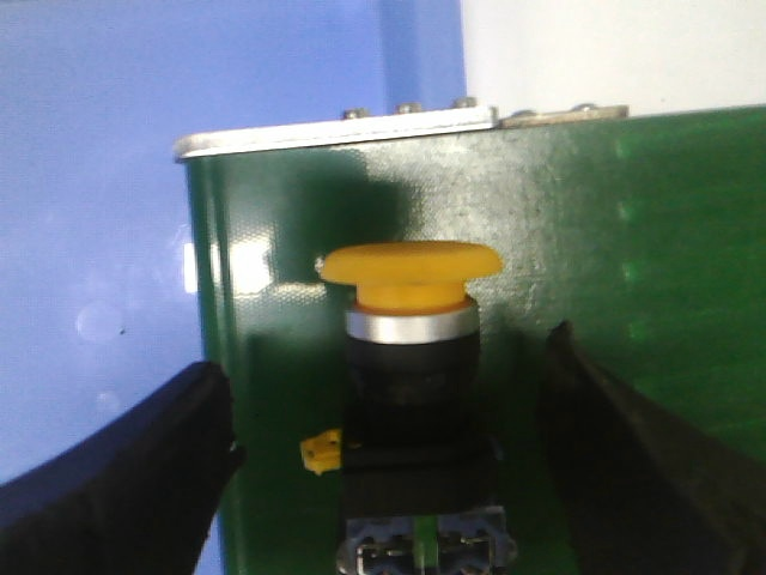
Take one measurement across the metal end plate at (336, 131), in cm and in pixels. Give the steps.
True size: about 7.3 cm
Edges: (174, 148), (497, 115)
Size in pixels = sqrt((497 - 174)^2 + (148 - 115)^2) = 325 px
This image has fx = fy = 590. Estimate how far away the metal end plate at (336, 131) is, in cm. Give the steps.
Distance = focal length * true size / size in pixels = 590 * 7.3 / 325 = 13.3 cm
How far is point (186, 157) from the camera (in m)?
0.130
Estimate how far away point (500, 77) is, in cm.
22.9
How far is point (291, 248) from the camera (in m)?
0.129
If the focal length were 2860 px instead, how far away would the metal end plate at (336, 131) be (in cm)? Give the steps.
Distance = focal length * true size / size in pixels = 2860 * 7.3 / 325 = 64.2 cm
